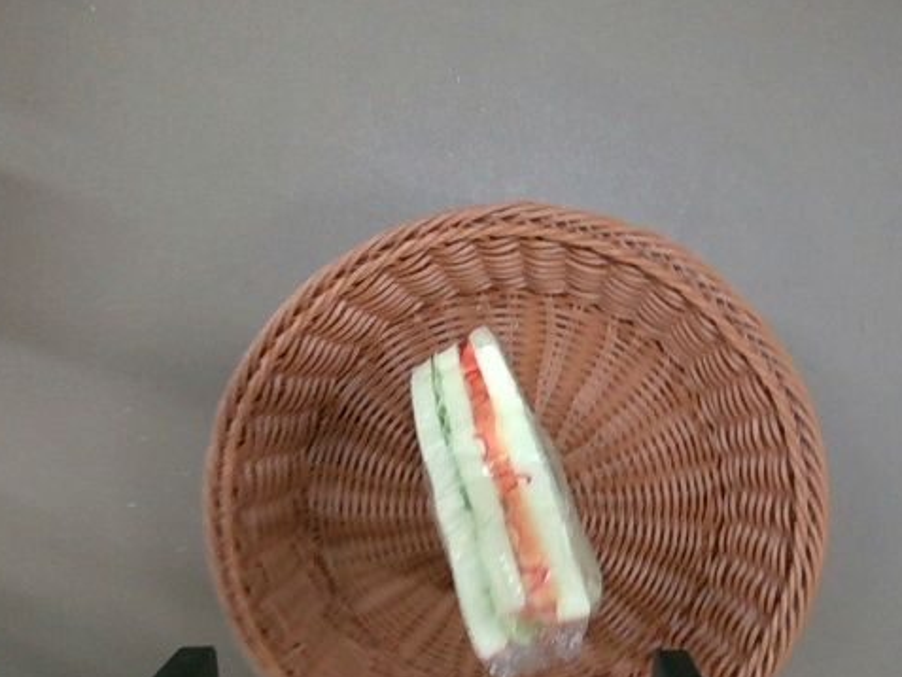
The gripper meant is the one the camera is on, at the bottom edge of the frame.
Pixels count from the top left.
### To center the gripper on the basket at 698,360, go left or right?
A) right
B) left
A

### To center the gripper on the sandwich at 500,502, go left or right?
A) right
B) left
A

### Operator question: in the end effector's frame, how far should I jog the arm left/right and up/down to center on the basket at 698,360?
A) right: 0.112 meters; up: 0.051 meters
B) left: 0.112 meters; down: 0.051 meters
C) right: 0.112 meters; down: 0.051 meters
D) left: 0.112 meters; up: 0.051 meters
A

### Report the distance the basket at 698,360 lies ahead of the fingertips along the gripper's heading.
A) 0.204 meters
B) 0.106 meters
A

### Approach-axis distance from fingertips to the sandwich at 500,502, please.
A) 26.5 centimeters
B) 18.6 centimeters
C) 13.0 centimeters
C

